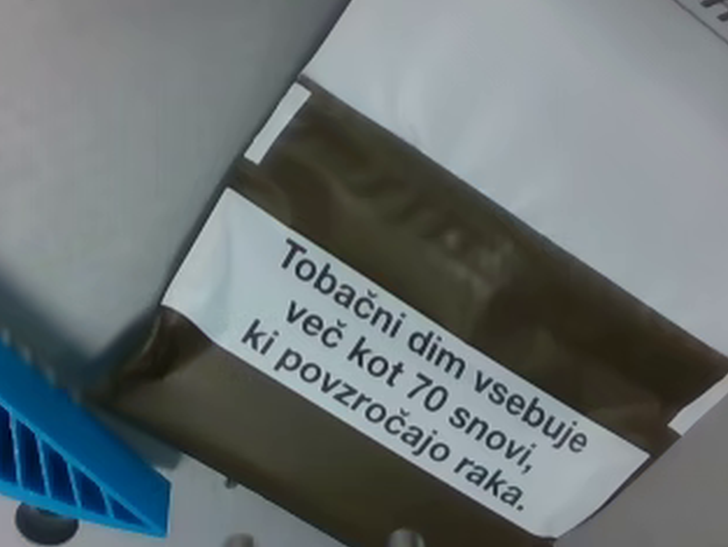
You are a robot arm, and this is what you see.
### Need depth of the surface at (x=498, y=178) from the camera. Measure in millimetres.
359 mm.

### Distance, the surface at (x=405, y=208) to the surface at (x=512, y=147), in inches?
1.2 in.

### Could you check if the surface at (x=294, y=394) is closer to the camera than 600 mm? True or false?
True.

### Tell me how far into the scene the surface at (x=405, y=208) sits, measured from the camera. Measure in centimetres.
36.1 cm.

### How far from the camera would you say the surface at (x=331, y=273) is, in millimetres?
368 mm.

